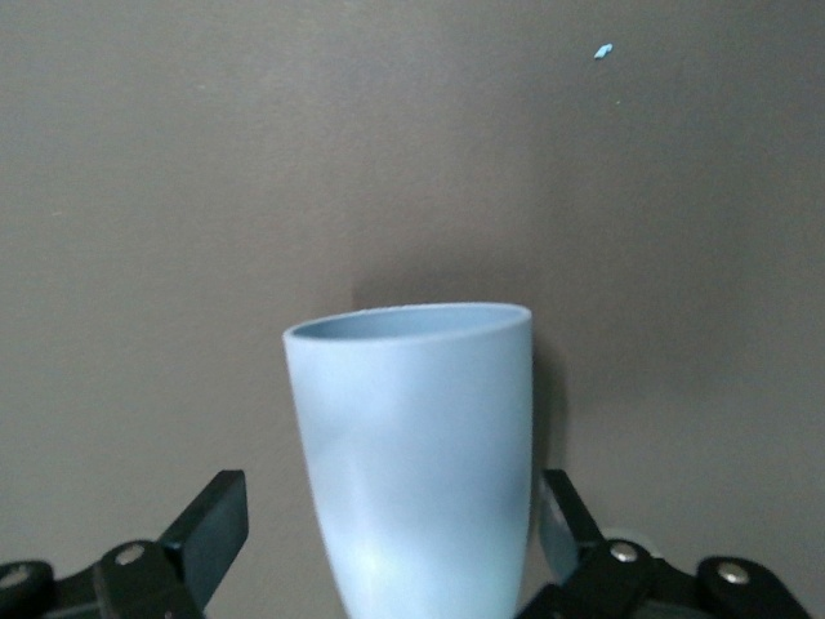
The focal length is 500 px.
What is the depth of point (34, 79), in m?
0.217
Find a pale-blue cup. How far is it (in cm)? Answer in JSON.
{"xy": [414, 393], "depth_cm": 13.6}
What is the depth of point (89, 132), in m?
0.215
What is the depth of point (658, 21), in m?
0.191
